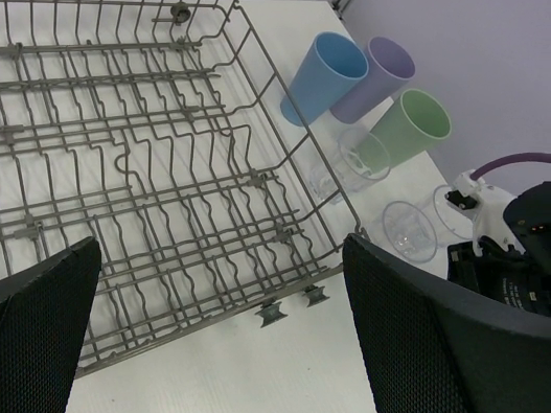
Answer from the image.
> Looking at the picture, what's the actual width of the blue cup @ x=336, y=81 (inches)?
3.0
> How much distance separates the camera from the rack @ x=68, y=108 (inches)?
20.4
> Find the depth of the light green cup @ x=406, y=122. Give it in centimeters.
55.2
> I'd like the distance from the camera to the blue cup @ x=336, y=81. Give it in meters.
0.548
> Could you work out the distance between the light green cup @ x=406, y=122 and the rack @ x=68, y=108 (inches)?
17.5
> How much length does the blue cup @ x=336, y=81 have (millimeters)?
116
